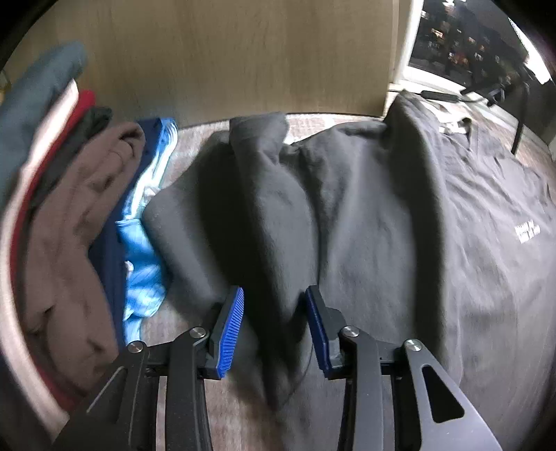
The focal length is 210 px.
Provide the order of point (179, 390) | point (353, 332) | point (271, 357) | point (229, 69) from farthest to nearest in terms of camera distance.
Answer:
point (229, 69)
point (271, 357)
point (353, 332)
point (179, 390)

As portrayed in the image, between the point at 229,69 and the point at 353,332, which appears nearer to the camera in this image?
the point at 353,332

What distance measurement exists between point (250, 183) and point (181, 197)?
0.171 ft

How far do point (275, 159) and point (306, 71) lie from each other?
0.106m

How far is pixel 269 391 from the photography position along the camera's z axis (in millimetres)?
95

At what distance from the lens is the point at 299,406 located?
0.293 feet

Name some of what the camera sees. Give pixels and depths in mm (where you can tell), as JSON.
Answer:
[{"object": "blue garment", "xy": [146, 250]}, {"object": "wooden panel", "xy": [226, 56], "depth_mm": 135}]

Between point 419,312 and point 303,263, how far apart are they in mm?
85

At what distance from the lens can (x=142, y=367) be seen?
0.053 metres

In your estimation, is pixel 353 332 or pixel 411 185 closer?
pixel 353 332

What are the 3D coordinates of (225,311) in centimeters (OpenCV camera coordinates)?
(-2.2, 3.4, 8.8)

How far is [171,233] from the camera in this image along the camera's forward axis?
122mm

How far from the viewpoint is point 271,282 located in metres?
0.111

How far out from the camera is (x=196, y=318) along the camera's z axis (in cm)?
11.2

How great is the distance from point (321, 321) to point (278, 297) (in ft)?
0.099

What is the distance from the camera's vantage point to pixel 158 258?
4.63 inches

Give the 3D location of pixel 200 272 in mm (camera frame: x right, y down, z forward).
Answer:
(-45, 23, 120)

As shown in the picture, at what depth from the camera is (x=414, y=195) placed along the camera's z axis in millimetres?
137
